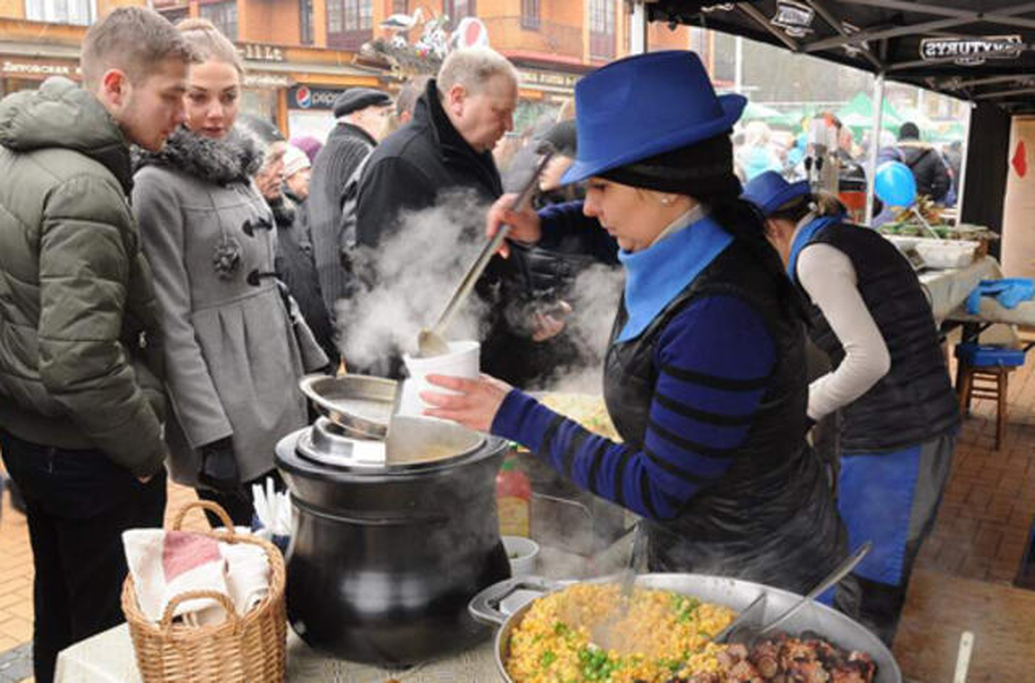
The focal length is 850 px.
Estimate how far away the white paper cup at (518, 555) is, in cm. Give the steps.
Edges: (515, 535), (515, 576)
Real size across the view ≈ 9.6 cm
Size in the image = 576 - 535 = 41 px
Distance = focal length * real size / size in the image = 850 * 9.6 / 41 = 199.0 cm
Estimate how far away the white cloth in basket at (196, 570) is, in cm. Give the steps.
Edges: (129, 573), (269, 583)
Real size across the view ≈ 25.6 cm
Size in the image = sqrt((269 - 129)^2 + (583 - 573)^2) = 140 px
Distance = focal length * real size / size in the image = 850 * 25.6 / 140 = 155.4 cm
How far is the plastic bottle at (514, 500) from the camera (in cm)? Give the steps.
Edges: (515, 454), (512, 535)
Real size across the view ≈ 20.3 cm
Size in the image = sqrt((515 - 512)^2 + (535 - 454)^2) = 81 px
Distance = focal length * real size / size in the image = 850 * 20.3 / 81 = 213.0 cm
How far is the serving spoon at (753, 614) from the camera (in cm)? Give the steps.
Edges: (723, 643), (866, 543)
Real size across the view ≈ 29.1 cm
Size in the image = sqrt((866 - 723)^2 + (643 - 543)^2) = 174 px
Distance = focal length * real size / size in the image = 850 * 29.1 / 174 = 142.2 cm
